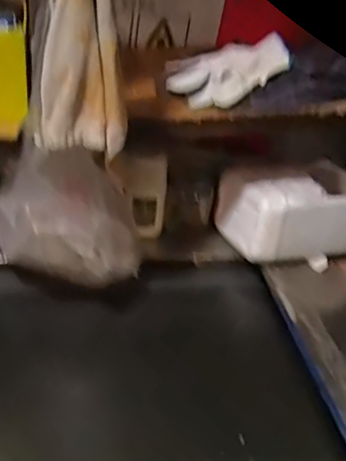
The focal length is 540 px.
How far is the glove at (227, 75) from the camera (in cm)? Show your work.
Edge pixels: (167, 90), (290, 54)
Actual size ≈ 19.1 cm
Apparent size = √((290 - 167)² + (90 - 54)²) = 128 px
Distance = focal length × actual size / apparent size = 540 × 19.1 / 128 = 80.6 cm
